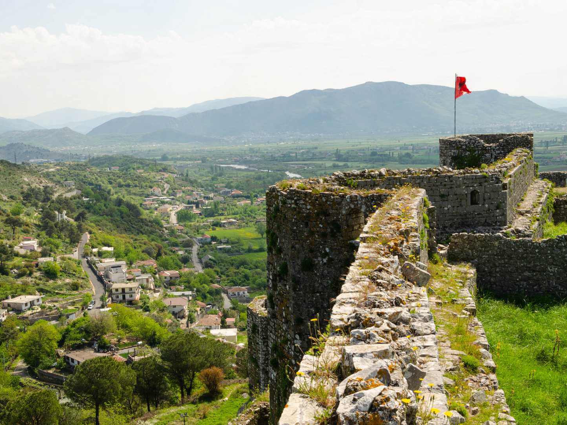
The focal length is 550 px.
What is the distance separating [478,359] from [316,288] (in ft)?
9.55

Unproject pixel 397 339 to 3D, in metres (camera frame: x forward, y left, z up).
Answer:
(4.39, -0.92, -1.02)

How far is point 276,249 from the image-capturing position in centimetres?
932

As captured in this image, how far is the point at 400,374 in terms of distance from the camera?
361 cm

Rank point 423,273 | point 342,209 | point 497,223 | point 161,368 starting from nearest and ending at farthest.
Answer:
point 423,273, point 342,209, point 497,223, point 161,368

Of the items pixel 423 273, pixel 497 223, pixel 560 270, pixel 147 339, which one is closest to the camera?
pixel 423 273

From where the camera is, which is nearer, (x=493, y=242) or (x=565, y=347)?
(x=565, y=347)

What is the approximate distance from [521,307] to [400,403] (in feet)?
29.2

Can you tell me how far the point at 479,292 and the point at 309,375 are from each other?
28.0 ft

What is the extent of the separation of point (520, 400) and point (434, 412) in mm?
4345

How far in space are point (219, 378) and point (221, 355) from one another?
6651mm

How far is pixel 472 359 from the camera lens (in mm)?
6246

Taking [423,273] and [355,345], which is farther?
[423,273]

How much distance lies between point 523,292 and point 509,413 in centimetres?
663

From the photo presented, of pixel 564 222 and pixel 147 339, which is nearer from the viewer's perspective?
pixel 564 222

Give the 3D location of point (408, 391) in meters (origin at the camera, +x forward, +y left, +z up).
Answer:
(3.33, -0.76, -1.09)

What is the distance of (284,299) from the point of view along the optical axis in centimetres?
899

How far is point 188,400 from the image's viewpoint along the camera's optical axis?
43.2 metres

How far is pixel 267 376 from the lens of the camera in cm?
1260

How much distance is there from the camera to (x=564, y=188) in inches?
962

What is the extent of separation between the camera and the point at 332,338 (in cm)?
435

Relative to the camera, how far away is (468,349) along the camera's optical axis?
21.5 feet

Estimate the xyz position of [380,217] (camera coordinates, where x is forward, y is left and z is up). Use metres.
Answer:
(8.16, -1.46, -0.07)
